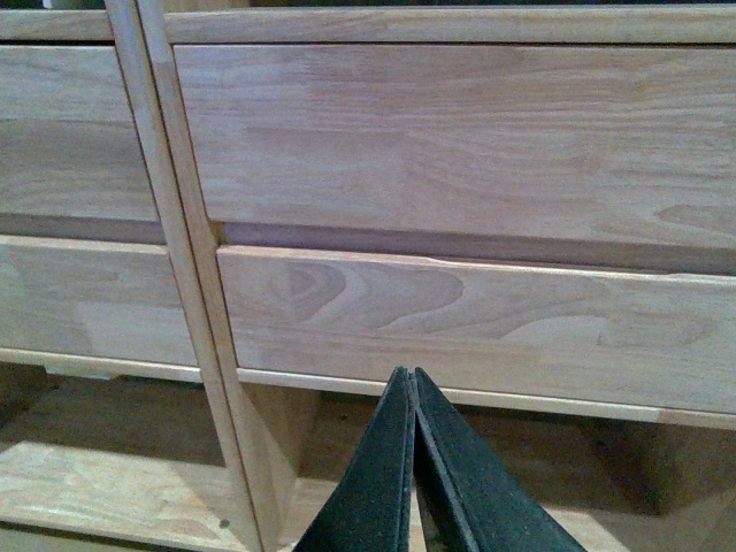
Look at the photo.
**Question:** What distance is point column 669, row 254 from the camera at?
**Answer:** Approximately 337 millimeters.

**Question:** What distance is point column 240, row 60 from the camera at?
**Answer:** Approximately 303 millimeters.

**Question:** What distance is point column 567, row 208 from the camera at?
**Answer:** Approximately 324 millimeters.

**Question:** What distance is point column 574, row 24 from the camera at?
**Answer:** Approximately 264 millimeters.

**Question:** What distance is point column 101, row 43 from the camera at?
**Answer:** Approximately 315 millimeters.

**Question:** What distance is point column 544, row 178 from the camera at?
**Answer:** Approximately 315 millimeters.

